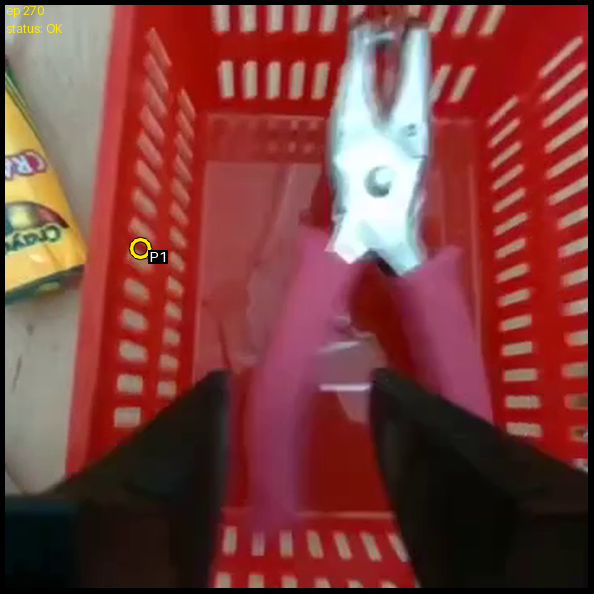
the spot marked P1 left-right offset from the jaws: 34 mm left
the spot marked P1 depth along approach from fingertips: 17 mm
